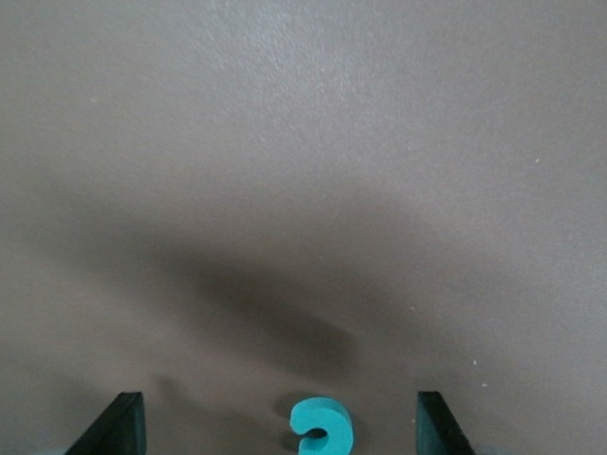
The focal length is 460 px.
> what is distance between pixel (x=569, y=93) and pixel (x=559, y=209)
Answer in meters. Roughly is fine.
0.04
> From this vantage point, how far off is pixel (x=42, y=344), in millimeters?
169
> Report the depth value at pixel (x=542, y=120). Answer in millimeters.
159
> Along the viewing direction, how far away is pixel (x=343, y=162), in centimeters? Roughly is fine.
16
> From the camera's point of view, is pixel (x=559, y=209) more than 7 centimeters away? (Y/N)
Y.
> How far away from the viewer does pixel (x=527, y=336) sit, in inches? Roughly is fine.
7
